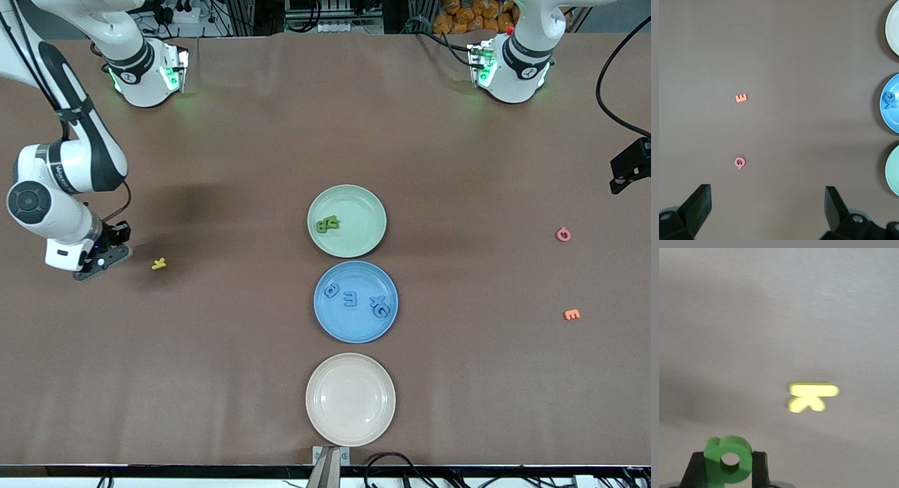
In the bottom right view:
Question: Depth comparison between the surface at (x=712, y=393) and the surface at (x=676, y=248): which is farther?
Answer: surface at (x=712, y=393)

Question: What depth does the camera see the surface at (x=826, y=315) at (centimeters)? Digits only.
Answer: 21.9

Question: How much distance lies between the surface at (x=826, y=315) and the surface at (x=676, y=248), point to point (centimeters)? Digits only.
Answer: 11.5

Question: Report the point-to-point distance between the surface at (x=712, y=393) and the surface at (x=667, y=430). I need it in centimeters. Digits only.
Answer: 4.7

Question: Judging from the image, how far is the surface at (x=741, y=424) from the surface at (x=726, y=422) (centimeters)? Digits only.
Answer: 1.2

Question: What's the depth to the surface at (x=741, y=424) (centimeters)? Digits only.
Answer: 23.5

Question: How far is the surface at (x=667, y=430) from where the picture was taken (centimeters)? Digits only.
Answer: 22.9

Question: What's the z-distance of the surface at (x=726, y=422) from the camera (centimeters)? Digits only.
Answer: 23.3

